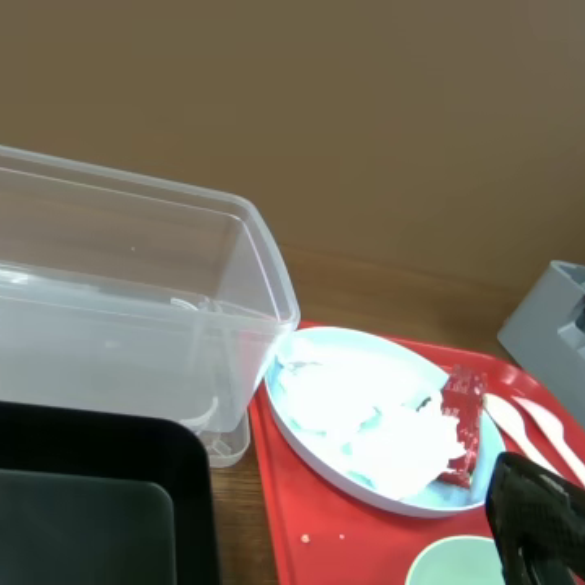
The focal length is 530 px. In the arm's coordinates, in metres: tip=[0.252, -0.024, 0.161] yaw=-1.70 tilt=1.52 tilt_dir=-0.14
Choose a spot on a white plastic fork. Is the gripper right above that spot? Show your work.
White plastic fork: pixel (551, 428)
Going straight down, the gripper lands: below the image
Error right in the image: about 0.322 m
Error up in the image: about 0.270 m
Image right, in the arm's axes = (cos(yaw), sin(yaw)) = (cos(-1.70), sin(-1.70)) = (-0.129, -0.992)
Image up, in the arm's axes = (-sin(yaw), cos(yaw)) = (0.992, -0.129)
Move = error right * image right + error up * image up = 0.322 * (-0.129, -0.992) + 0.270 * (0.992, -0.129) = (0.226, -0.354) m
New position = tip + move = (0.252, -0.024) + (0.226, -0.354) = (0.478, -0.378) m
Length of the move = sqrt(0.226^2 + (-0.354)^2) = 0.420 m
Lined up (within 0.02 m)? 0.420 >= 0.02, so no
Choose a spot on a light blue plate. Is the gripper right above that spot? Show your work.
Light blue plate: pixel (442, 501)
Going straight down, the gripper lands: below the image
Error right in the image: about 0.186 m
Error up in the image: about 0.168 m
Image right, in the arm's axes = (cos(yaw), sin(yaw)) = (cos(-1.70), sin(-1.70)) = (-0.129, -0.992)
Image up, in the arm's axes = (-sin(yaw), cos(yaw)) = (0.992, -0.129)
Move = error right * image right + error up * image up = 0.186 * (-0.129, -0.992) + 0.168 * (0.992, -0.129) = (0.143, -0.206) m
New position = tip + move = (0.252, -0.024) + (0.143, -0.206) = (0.395, -0.230) m
Length of the move = sqrt(0.143^2 + (-0.206)^2) = 0.251 m
Lined up (within 0.02 m)? 0.251 >= 0.02, so no
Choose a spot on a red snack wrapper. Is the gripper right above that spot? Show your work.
Red snack wrapper: pixel (465, 389)
Going straight down, the gripper lands: below the image
Error right in the image: about 0.228 m
Error up in the image: about 0.266 m
Image right, in the arm's axes = (cos(yaw), sin(yaw)) = (cos(-1.70), sin(-1.70)) = (-0.129, -0.992)
Image up, in the arm's axes = (-sin(yaw), cos(yaw)) = (0.992, -0.129)
Move = error right * image right + error up * image up = 0.228 * (-0.129, -0.992) + 0.266 * (0.992, -0.129) = (0.234, -0.260) m
New position = tip + move = (0.252, -0.024) + (0.234, -0.260) = (0.486, -0.284) m
Length of the move = sqrt(0.234^2 + (-0.260)^2) = 0.350 m
Lined up (within 0.02 m)? 0.350 >= 0.02, so no
